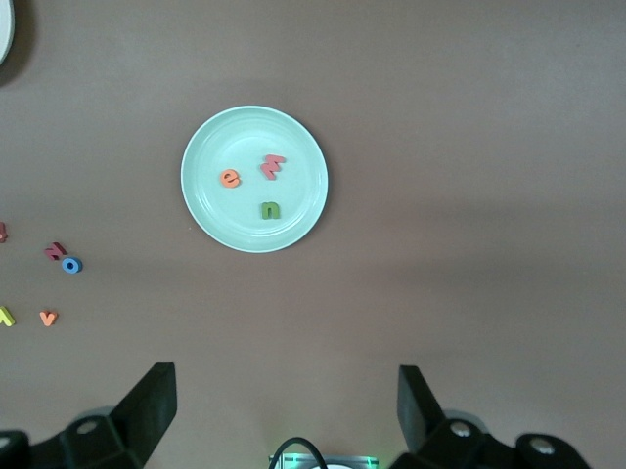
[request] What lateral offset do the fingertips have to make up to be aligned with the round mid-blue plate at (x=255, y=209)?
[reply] 7.1 cm left
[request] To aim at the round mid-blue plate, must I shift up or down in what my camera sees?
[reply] Up
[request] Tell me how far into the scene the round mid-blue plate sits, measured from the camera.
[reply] 54.3 cm
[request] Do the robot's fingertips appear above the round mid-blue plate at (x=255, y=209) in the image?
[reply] No
